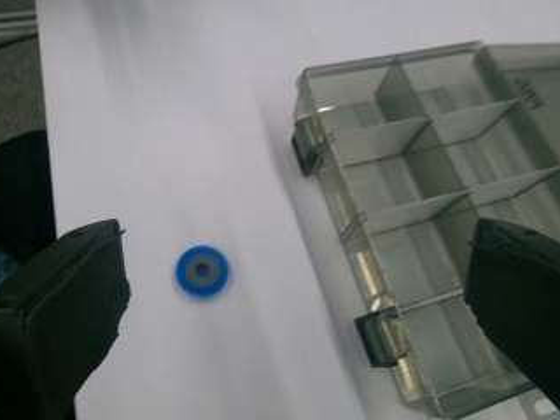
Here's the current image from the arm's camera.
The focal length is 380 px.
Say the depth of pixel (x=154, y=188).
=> 9.1 in from the camera.
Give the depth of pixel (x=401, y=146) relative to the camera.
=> Roughly 9.9 in.
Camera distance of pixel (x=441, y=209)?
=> It's 9.0 in away.
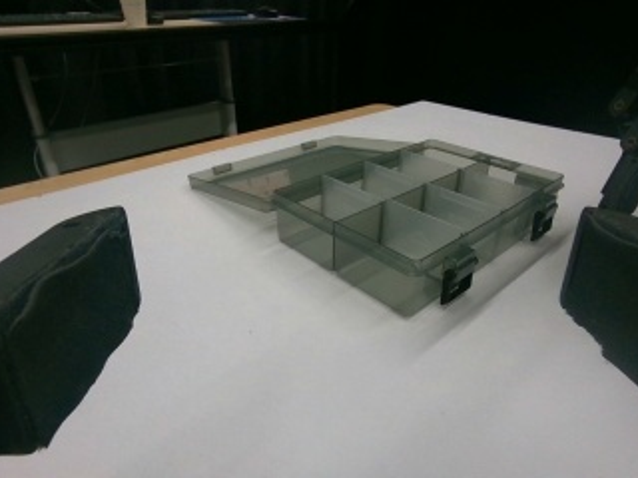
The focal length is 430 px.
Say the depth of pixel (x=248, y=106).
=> 76.3 in from the camera.
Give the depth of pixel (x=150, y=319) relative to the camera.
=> Roughly 10.0 in.
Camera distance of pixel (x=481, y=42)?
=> It's 36.8 in away.
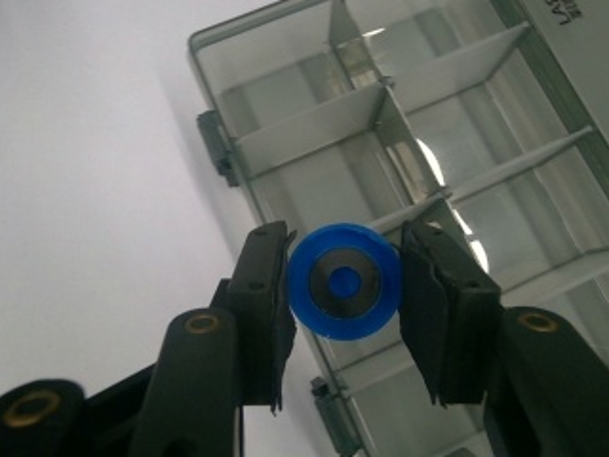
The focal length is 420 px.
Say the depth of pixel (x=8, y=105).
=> 7.9 in from the camera.
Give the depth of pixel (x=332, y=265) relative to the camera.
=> Roughly 3.7 in.
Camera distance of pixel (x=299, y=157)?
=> It's 7.6 in away.
